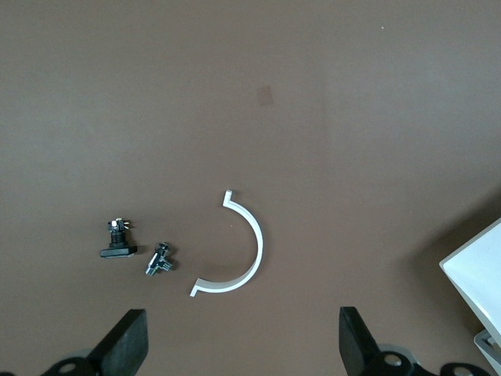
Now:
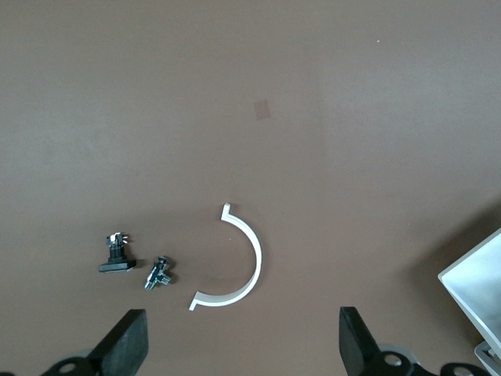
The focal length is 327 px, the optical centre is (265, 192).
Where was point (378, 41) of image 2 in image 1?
[382, 27]
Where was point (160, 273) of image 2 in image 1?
[162, 259]
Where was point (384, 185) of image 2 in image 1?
[386, 173]
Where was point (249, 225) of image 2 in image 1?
[250, 212]
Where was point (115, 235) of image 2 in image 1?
[116, 220]
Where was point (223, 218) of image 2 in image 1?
[224, 204]
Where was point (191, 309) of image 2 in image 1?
[192, 295]
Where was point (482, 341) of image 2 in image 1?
[482, 329]
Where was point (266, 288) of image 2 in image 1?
[267, 275]
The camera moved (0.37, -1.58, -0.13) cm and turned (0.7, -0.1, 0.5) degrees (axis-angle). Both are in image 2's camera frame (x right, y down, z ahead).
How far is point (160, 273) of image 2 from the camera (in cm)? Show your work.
In image 1: (162, 259)
Lens distortion: small
With the camera's turn undone = (162, 259) rotated by (-0.7, 0.1, -0.5) degrees = (163, 264)
Shift in y = 264 − 273 = -9 px, too small to triangulate
Depth by eye ≈ 55.8 cm
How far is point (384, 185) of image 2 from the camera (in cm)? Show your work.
In image 1: (386, 173)
Lens distortion: small
With the camera's turn undone = (386, 173) rotated by (-0.7, 0.1, -0.5) degrees = (386, 176)
Shift in y = 176 − 185 = -9 px, too small to triangulate
Depth by eye ≈ 54.9 cm
